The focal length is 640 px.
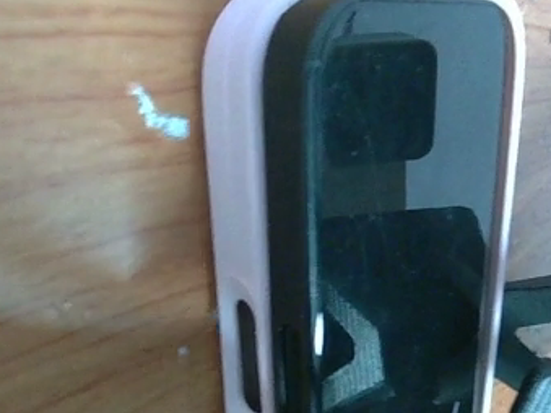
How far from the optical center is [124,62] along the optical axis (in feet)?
0.265

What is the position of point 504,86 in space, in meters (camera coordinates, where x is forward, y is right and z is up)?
(0.122, 0.045, 0.023)

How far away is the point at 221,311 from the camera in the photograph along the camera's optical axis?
0.322 ft

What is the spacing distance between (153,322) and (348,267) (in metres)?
0.029

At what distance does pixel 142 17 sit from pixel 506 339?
117 mm

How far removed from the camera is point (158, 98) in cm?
8.5

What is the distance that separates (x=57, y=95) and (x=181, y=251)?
0.091 ft

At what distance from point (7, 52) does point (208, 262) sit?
40 millimetres

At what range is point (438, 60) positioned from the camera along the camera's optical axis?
0.100 meters

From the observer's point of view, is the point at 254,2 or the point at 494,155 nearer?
the point at 254,2

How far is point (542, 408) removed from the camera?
121 millimetres

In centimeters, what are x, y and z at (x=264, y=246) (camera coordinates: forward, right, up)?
(8.7, -0.1, -0.5)

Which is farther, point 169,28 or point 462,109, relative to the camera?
point 462,109

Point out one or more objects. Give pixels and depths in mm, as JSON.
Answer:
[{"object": "phone case", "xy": [233, 176], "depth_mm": 87}]

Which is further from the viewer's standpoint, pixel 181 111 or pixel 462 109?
pixel 462 109

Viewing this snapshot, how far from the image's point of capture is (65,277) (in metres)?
0.081

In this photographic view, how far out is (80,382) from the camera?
8.5cm

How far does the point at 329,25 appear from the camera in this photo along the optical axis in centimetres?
7.9
